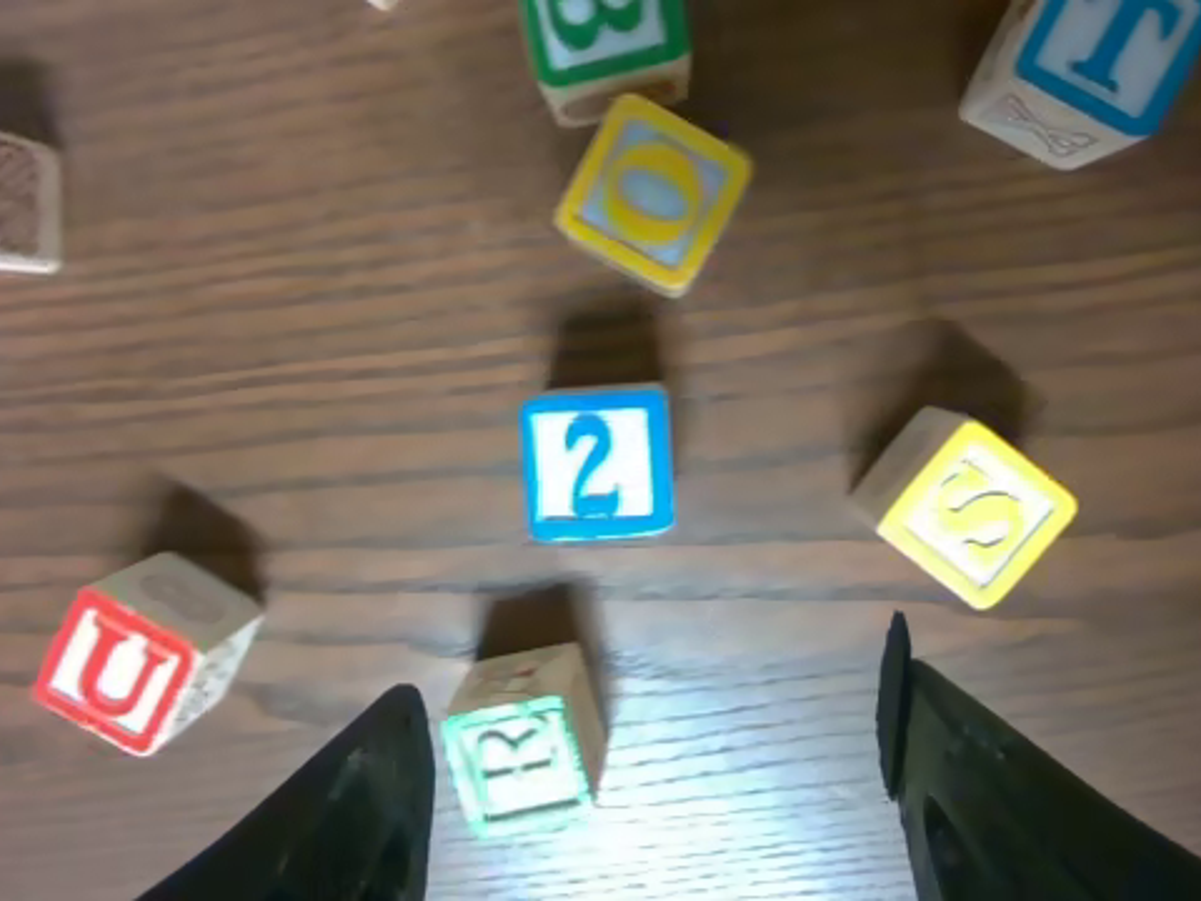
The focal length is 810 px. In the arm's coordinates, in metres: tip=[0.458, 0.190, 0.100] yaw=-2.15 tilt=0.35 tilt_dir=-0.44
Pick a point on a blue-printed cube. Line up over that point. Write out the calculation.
Blue-printed cube: at (594, 434)
Spot straight below the gripper: (663, 556)
Error right in the image ≈ -0.014 m
Error up in the image ≈ 0.032 m
Image right, in the arm's axes = (cos(yaw), sin(yaw)) = (cos(-2.15), sin(-2.15)) = (-0.547, -0.837)
Image up, in the arm's axes = (-sin(yaw), cos(yaw)) = (0.837, -0.547)
Move = error right × image right + error up × image up = -0.014 × (-0.547, -0.837) + 0.032 × (0.837, -0.547) = (0.034, -0.006) m
Goal = tip + move = (0.458, 0.190) + (0.034, -0.006) = (0.492, 0.184) m
Distance to move = √(0.034² + (-0.006)²) = 0.035 m
Already lined up (within 0.02 m)? 0.035 ≥ 0.02, so no
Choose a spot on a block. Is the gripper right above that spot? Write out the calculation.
Block: at (656, 188)
Spot straight below the gripper: (663, 556)
Error right in the image ≈ -0.001 m
Error up in the image ≈ 0.080 m
Image right, in the arm's axes = (cos(yaw), sin(yaw)) = (cos(-2.15), sin(-2.15)) = (-0.547, -0.837)
Image up, in the arm's axes = (-sin(yaw), cos(yaw)) = (0.837, -0.547)
Move = error right × image right + error up × image up = -0.001 × (-0.547, -0.837) + 0.080 × (0.837, -0.547) = (0.068, -0.043) m
Goal = tip + move = (0.458, 0.190) + (0.068, -0.043) = (0.526, 0.147) m
Distance to move = √(0.068² + (-0.043)²) = 0.080 m
Lined up (within 0.02 m)? 0.080 ≥ 0.02, so no
